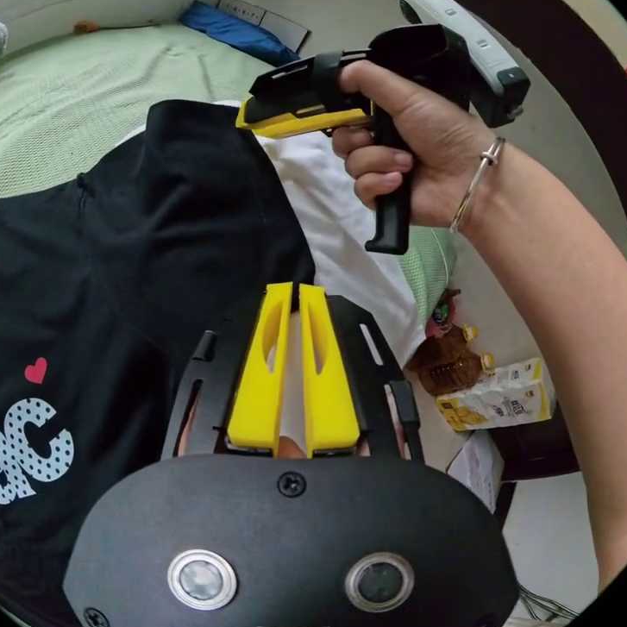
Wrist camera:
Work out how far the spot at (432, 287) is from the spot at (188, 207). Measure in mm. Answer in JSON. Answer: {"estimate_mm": 529}
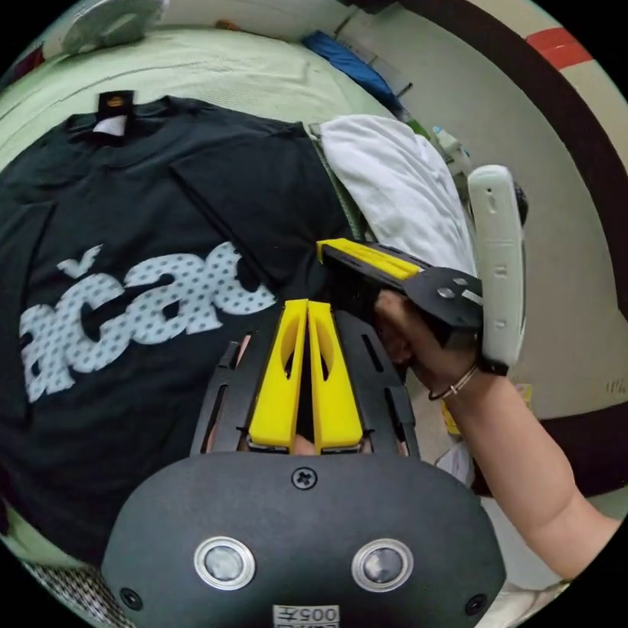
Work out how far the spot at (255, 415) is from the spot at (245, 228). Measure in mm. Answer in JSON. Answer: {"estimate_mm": 195}
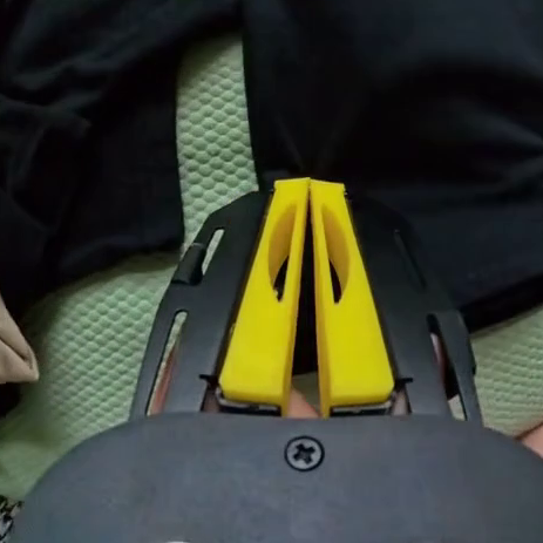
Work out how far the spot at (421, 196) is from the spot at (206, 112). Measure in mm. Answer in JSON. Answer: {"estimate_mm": 130}
